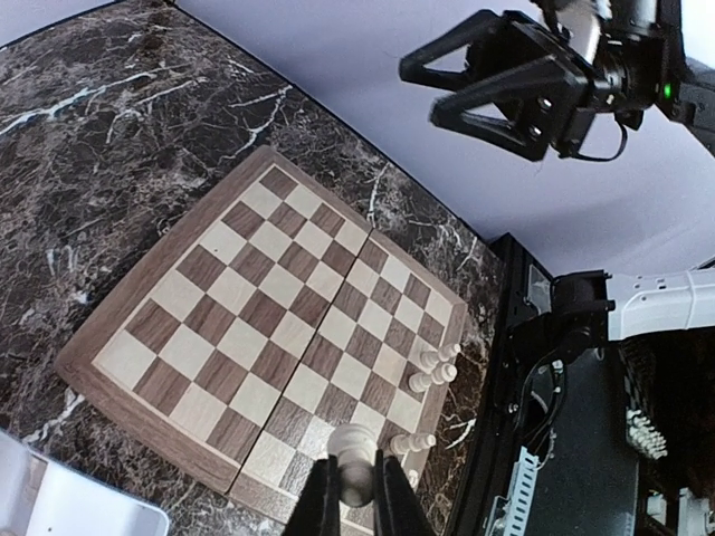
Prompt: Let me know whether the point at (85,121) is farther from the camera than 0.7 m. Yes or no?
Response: no

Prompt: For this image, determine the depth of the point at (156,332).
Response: 24.0 cm

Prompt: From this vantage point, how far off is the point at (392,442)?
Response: 29.0 cm

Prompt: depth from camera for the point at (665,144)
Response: 40.1 cm

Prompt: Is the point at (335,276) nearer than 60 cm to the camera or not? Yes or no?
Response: yes

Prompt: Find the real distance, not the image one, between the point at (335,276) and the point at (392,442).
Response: 15.2 cm

